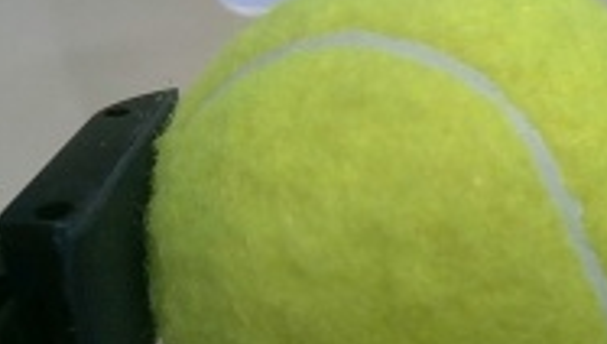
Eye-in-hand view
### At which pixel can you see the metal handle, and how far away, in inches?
Not in frame

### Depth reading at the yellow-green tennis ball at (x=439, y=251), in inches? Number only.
1.9

